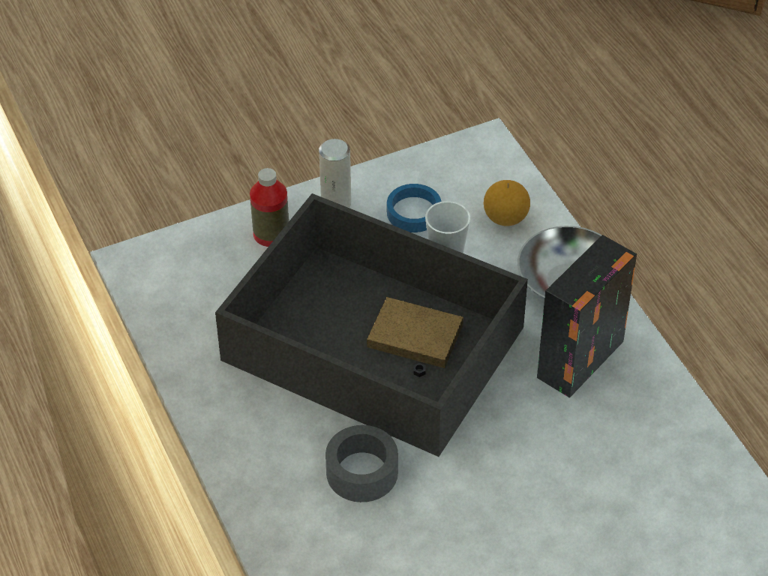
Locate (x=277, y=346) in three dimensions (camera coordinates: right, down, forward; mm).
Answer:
(-165, 92, 2753)

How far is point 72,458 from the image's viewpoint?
3.17 metres

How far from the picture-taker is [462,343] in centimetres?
288.5

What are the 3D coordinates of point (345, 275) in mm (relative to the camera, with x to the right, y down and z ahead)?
(-65, -21, 2984)

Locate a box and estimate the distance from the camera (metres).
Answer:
(415,332), 2.872 metres

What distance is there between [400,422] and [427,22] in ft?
6.76

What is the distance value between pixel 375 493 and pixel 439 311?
37.1cm

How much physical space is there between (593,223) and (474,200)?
1.05 metres

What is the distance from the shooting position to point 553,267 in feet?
9.82

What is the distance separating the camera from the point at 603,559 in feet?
8.57

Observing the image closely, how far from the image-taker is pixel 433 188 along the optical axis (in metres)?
3.12

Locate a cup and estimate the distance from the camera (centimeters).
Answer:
(448, 224), 298.2 centimeters

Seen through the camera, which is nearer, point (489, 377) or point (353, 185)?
point (489, 377)

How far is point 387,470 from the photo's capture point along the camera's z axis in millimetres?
2661

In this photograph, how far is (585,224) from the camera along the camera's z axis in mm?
4097

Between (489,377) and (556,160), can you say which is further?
(556,160)

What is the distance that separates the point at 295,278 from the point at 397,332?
0.22 meters

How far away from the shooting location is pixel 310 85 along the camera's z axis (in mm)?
4418

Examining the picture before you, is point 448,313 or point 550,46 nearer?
point 448,313
